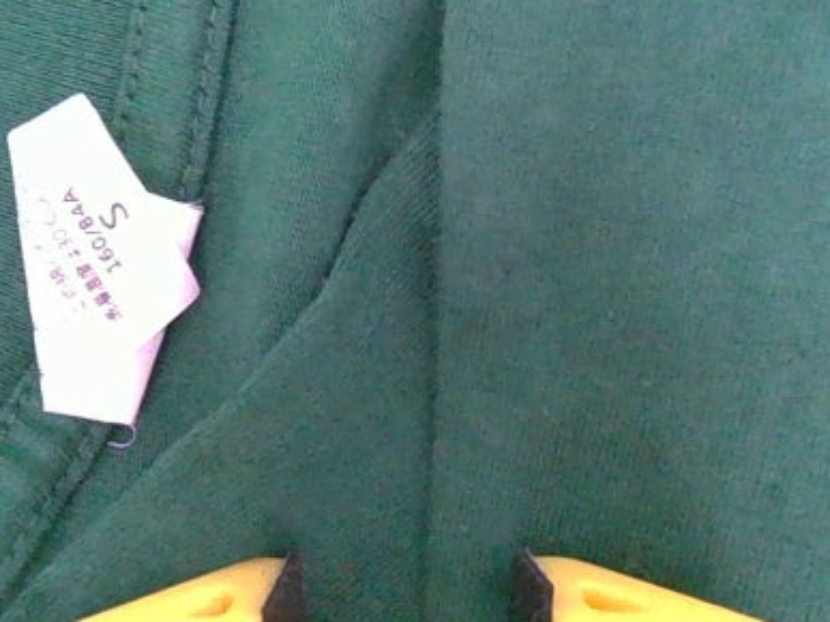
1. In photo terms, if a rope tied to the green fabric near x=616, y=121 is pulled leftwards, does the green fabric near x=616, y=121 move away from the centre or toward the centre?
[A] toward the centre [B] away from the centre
[A]
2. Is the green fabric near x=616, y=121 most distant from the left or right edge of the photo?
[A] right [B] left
[B]
